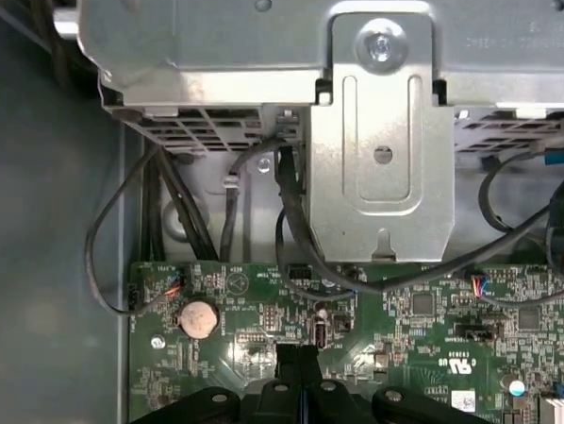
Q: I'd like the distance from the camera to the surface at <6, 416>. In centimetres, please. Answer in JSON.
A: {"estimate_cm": 11.5}
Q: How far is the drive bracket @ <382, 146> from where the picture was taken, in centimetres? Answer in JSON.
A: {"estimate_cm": 12.6}
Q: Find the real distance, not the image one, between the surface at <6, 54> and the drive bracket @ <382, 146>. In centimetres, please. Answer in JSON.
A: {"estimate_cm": 12.4}
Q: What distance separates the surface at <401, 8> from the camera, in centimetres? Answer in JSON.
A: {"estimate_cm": 12.7}
